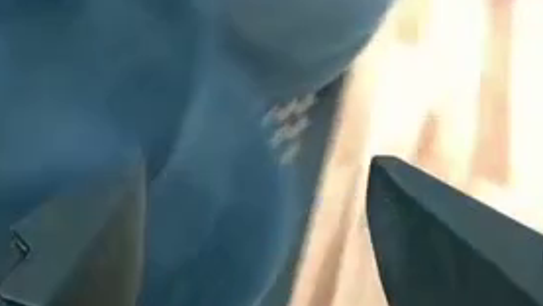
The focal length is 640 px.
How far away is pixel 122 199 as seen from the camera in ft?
0.275

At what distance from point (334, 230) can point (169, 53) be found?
0.316m

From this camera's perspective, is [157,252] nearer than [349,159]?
Yes

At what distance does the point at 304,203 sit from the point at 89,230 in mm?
249

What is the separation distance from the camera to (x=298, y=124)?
336mm

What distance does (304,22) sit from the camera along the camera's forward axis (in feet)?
1.013

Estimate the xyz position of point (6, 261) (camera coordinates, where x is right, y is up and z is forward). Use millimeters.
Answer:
(-28, -12, 67)

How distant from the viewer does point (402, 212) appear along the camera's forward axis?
93 mm

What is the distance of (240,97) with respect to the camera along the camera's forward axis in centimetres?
26.7

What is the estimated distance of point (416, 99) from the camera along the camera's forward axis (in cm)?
58.8

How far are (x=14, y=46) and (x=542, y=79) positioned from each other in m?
0.590

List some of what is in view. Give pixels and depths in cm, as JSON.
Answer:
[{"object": "blue hats", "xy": [4, 20], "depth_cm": 18.0}]

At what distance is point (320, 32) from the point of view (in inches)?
12.69

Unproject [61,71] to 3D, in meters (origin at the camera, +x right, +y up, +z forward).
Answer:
(-0.064, 0.025, 0.188)

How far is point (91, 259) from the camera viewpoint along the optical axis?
70 millimetres

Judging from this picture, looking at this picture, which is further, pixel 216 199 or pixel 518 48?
pixel 518 48

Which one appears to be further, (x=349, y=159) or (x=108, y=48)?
(x=349, y=159)

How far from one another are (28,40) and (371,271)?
1.192 ft
